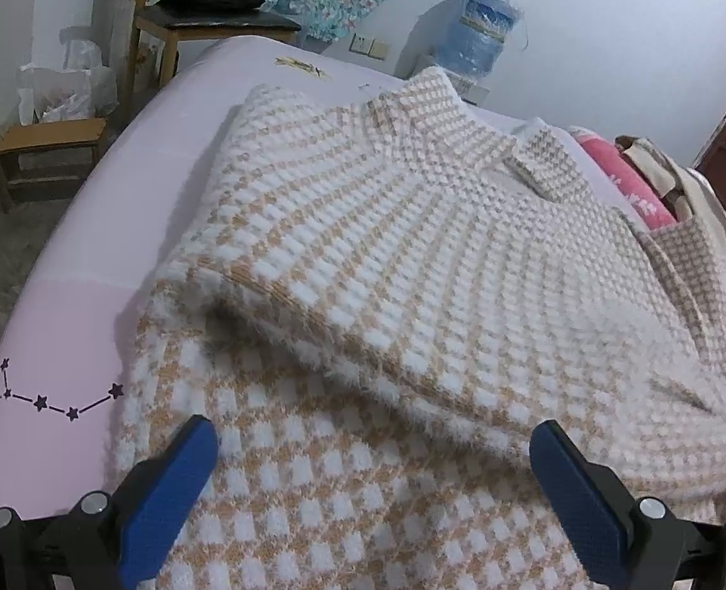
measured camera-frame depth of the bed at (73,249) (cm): 13.5
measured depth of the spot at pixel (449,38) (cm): 131.7
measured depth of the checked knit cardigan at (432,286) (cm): 15.6
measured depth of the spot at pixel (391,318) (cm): 12.8
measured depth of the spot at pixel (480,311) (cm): 15.7
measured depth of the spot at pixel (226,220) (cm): 12.4
